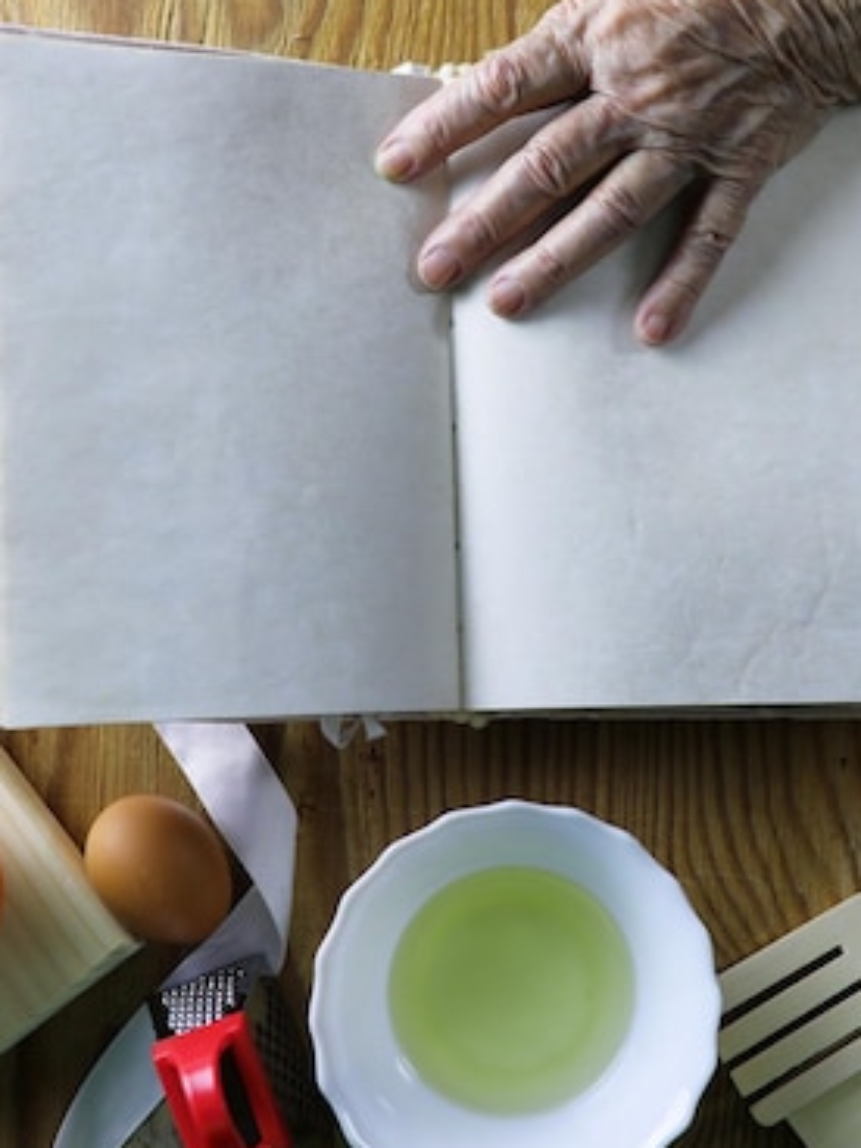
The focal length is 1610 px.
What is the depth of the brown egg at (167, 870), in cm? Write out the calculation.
Edges: (158, 795), (158, 944)
Actual size ~ 7.1 cm
Apparent size = 944 - 795 = 149 px
Depth = focal length * actual size / apparent size = 1610 * 7.1 / 149 = 76.7 cm
